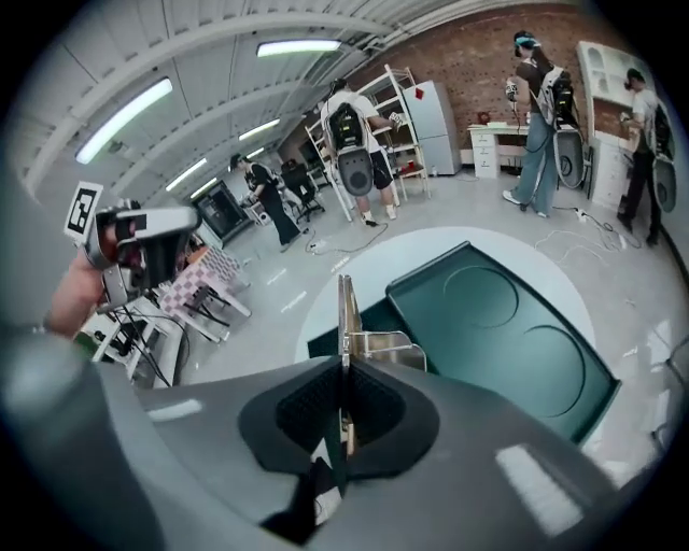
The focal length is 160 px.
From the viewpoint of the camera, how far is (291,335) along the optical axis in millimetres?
1213

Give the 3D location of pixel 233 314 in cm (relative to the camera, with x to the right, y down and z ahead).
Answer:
(-140.9, 49.5, 178.4)

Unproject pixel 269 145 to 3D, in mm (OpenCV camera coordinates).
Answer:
(-2365, -4079, 4034)

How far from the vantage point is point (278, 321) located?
54.37 inches

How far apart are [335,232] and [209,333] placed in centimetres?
199.2

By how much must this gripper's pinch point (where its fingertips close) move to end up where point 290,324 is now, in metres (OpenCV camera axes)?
(-0.454, 0.358, 1.189)

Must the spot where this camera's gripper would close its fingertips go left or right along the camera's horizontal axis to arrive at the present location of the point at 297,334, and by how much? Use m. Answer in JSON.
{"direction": "left", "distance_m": 0.361}

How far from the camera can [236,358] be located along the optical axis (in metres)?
1.247

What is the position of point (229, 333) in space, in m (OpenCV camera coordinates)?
(-1.299, 0.650, 1.556)

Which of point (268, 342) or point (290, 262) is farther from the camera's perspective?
point (290, 262)

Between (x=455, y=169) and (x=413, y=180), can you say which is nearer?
(x=455, y=169)

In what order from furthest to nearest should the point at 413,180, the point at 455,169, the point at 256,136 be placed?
the point at 256,136, the point at 413,180, the point at 455,169

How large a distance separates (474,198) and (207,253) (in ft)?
9.978

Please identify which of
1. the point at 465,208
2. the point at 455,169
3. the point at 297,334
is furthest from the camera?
the point at 455,169

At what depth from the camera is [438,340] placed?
0.133 m

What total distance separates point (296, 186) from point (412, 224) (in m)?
2.192

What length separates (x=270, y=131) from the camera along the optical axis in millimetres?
3781

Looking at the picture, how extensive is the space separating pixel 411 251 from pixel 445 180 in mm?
2653

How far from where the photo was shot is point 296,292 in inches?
61.98

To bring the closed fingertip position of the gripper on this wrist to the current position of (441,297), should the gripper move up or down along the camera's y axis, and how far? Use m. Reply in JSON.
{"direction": "up", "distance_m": 0.029}

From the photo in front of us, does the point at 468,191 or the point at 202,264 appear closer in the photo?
the point at 202,264

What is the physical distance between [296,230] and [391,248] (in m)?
2.524

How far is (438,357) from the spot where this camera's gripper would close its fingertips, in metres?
0.092

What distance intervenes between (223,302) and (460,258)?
2.714m

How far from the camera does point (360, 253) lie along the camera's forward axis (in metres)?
1.599

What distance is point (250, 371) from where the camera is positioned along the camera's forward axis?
3.584ft

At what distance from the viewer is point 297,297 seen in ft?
4.953
